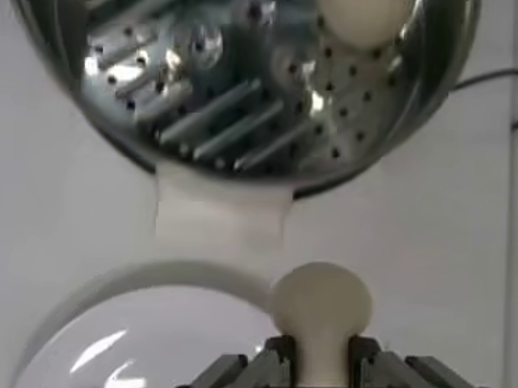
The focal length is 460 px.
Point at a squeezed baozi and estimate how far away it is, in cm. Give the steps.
Pixel: (320, 308)
Edge pixels: (276, 324), (368, 324)
Size in the image = 368 − 276 = 92 px
Actual size ≈ 4.7 cm
Depth = focal length × actual size ÷ size in the image = 460 × 4.7 ÷ 92 = 23.5 cm
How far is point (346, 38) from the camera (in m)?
0.353
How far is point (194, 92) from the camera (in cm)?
33.8
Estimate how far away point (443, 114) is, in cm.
53.1
